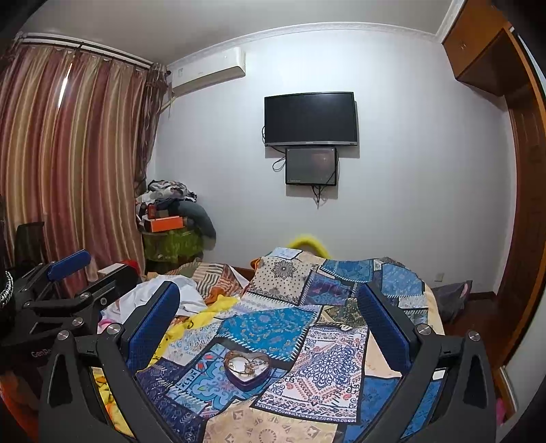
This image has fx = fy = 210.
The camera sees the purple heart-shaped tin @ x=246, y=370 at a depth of 36cm.
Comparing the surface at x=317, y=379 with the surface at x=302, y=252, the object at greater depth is the surface at x=302, y=252.
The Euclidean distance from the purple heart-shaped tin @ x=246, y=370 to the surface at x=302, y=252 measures 80cm.
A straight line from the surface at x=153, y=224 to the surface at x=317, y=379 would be 164cm long.
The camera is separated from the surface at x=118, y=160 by 158cm.
